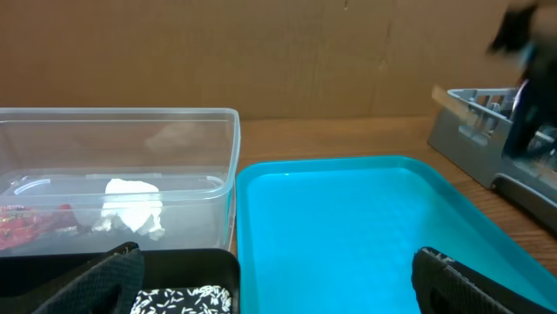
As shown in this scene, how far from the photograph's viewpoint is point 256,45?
1.758 feet

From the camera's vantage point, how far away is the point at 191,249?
0.783ft

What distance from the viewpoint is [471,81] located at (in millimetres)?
638

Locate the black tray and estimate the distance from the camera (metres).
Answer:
(217,262), 0.246 metres

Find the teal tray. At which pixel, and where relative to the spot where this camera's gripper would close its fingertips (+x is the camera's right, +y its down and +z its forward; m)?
[365, 228], offset (0.105, 0.051, 0.244)

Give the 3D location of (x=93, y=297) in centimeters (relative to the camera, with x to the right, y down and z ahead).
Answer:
(-4.7, 3.5, 7.1)

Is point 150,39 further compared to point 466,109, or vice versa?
point 150,39

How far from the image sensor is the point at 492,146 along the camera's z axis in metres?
0.417

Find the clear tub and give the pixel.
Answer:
[217,148]

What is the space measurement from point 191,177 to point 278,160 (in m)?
0.132

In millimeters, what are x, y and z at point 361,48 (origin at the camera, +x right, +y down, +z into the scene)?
(165, -219, 565)

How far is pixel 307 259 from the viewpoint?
297mm

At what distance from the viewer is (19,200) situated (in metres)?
0.215

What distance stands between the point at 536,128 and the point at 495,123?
15.3 centimetres

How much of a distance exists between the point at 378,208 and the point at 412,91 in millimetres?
376

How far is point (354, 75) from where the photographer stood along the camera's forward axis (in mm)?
592

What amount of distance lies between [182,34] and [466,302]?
1.834 feet

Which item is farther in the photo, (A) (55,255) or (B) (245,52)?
(B) (245,52)

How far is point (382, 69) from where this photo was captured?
1.950ft

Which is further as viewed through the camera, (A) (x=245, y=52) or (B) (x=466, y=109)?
(A) (x=245, y=52)

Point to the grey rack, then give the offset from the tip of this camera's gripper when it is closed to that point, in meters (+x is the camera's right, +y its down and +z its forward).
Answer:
(487,148), offset (0.318, -0.048, 0.330)
